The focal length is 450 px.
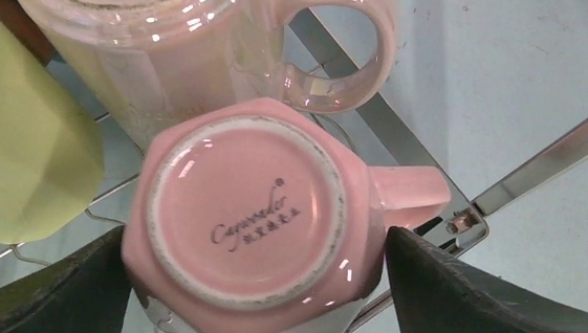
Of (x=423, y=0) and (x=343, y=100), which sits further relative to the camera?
(x=423, y=0)

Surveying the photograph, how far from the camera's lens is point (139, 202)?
0.111 m

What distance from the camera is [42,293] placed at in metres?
0.085

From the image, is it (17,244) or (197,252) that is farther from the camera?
(17,244)

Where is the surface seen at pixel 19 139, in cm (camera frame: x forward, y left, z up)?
(15.3, 9.7, 1.0)

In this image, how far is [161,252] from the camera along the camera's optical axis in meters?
0.104

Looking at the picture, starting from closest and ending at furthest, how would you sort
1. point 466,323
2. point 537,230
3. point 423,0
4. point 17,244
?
point 466,323 → point 17,244 → point 537,230 → point 423,0

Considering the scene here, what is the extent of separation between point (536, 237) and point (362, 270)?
0.211 metres

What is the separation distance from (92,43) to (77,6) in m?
0.010

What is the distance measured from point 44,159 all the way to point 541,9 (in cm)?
34.2

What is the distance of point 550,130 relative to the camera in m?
0.305

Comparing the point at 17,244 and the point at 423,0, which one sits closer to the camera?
the point at 17,244

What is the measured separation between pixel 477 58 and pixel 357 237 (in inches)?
10.03

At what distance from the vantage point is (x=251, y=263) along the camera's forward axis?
105mm

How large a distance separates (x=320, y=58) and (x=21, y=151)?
5.94 inches

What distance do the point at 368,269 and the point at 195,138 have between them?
55 mm

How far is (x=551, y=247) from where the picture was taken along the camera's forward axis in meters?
0.278

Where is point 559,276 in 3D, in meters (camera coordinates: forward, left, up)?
(0.271, -0.156, -0.065)

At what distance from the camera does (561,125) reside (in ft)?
1.008

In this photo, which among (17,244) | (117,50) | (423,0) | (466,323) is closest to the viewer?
(466,323)

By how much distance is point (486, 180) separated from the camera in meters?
0.290

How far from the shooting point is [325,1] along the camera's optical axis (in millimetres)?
154

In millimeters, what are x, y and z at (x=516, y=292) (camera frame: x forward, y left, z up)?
(91, -44, -25)
